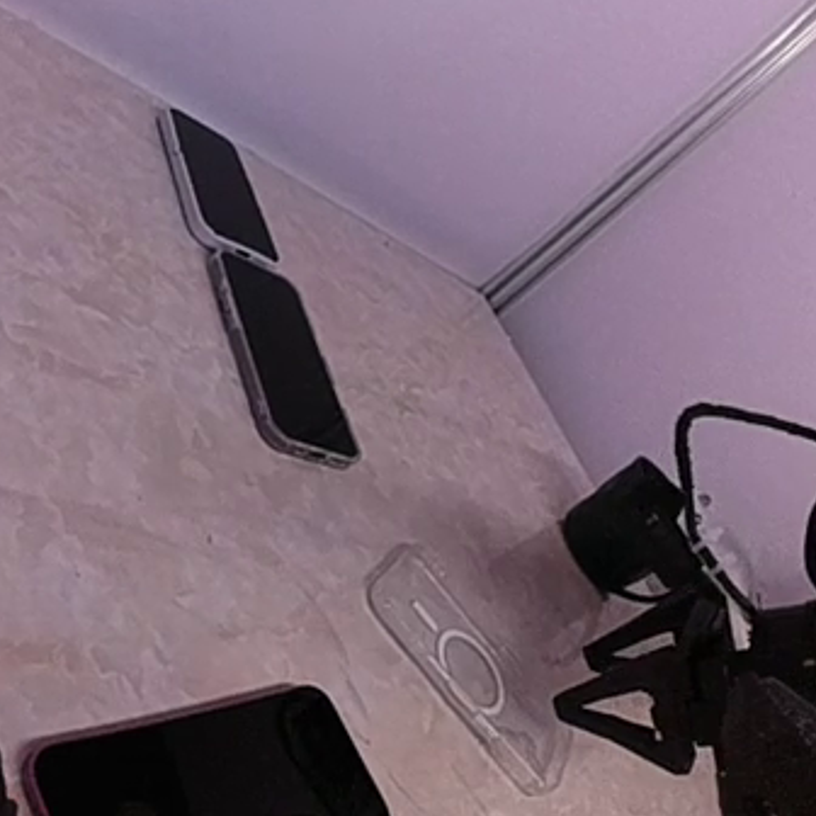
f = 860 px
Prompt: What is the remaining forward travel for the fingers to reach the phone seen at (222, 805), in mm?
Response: around 99 mm

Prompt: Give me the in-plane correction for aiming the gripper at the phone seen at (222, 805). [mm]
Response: left: 45 mm, down: 175 mm

